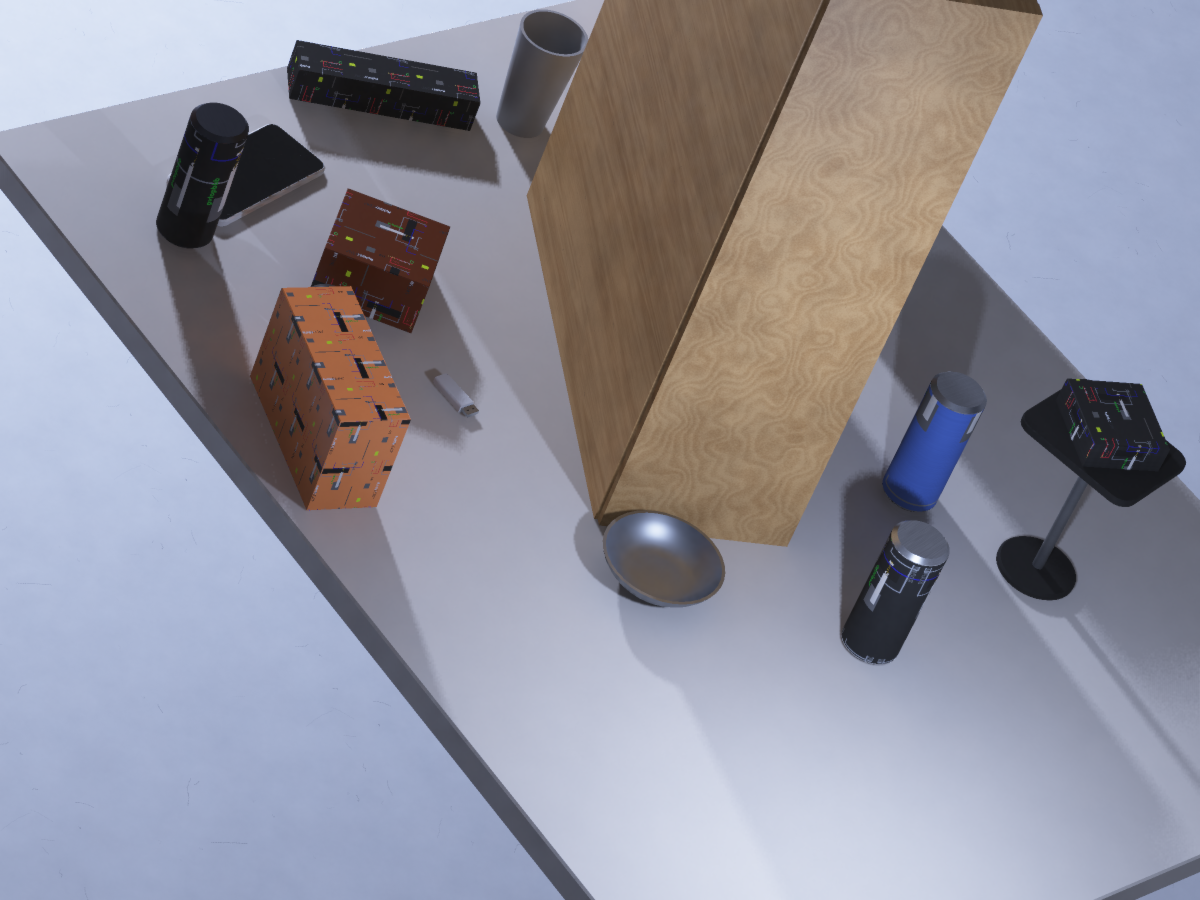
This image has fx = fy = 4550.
Question: What's the distance between the can seen at (x=895, y=592) and pixel (x=579, y=58)?
Answer: The distance separating the can seen at (x=895, y=592) and pixel (x=579, y=58) is roughly 0.68 meters.

Question: Let me know the depth of the box seen at (x=383, y=85).
Answer: The camera depth at the box seen at (x=383, y=85) is 4.25 meters.

Question: Need depth of pixel (x=629, y=343) from the camera.
Answer: The z-distance from the camera to pixel (x=629, y=343) is 3.93 meters.

Question: What's the camera depth reading for the can seen at (x=895, y=592)?
Answer: Along the camera's viewing axis, the can seen at (x=895, y=592) is 3.88 meters out.

Question: Range to pixel (x=214, y=74)?
Answer: The image puts pixel (x=214, y=74) at a depth of 5.61 meters.

Question: Where along the depth axis is the plug seen at (x=455, y=395), counting from the camera?
Answer: The distance from the camera to the plug seen at (x=455, y=395) is 4.01 meters.

